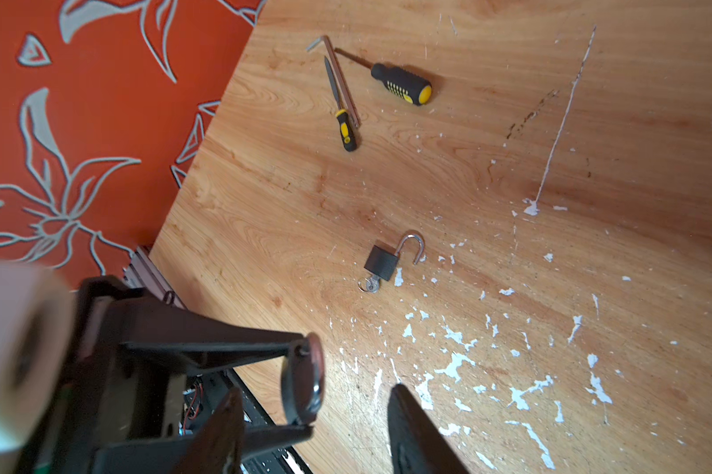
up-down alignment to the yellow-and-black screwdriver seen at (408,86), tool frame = Up 0.073 metres.
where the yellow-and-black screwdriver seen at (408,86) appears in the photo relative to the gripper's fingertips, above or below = Above.
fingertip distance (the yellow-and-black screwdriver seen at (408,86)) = 0.347 metres.
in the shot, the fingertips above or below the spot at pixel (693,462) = Above.
